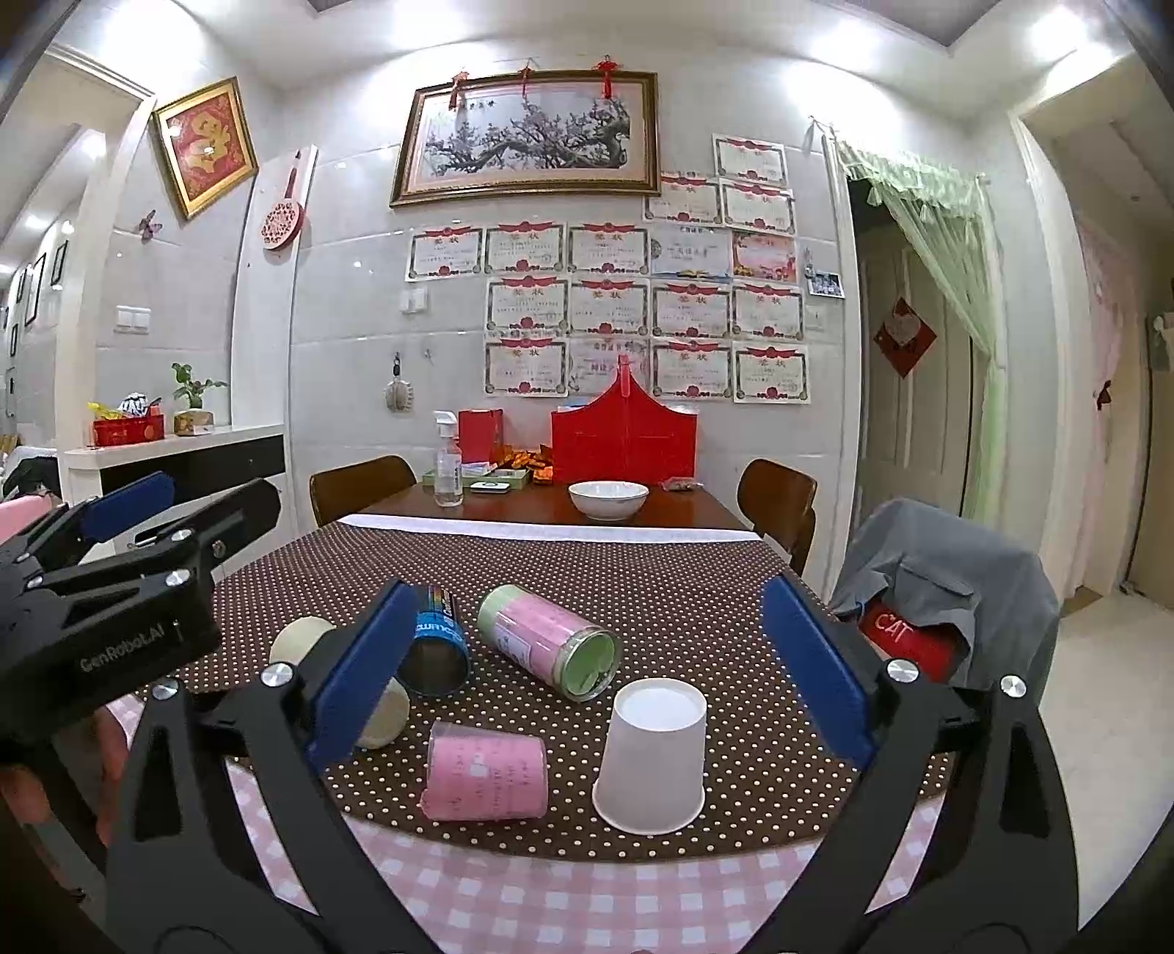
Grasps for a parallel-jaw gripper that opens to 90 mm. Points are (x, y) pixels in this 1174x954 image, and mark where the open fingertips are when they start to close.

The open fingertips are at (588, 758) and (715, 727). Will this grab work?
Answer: Yes

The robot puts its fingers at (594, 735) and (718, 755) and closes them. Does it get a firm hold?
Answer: Yes

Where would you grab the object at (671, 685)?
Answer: [[589, 740], [721, 750]]

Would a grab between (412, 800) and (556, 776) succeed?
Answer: Yes

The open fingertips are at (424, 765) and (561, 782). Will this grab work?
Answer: Yes

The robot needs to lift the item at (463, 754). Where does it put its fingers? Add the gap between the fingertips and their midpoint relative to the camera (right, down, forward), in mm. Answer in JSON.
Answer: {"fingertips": [[423, 777], [563, 782]], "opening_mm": 87, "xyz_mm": [-58, 198, 217]}

